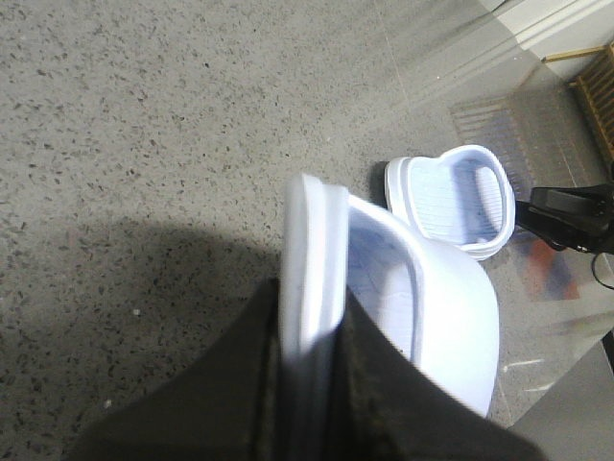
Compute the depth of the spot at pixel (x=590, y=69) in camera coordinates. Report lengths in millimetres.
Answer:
1322 millimetres
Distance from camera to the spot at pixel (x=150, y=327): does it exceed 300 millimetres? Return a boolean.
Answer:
false
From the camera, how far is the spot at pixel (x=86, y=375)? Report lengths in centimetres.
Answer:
17.1 centimetres
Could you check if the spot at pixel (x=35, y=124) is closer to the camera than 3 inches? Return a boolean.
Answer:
false
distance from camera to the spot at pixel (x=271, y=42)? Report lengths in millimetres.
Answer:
337 millimetres
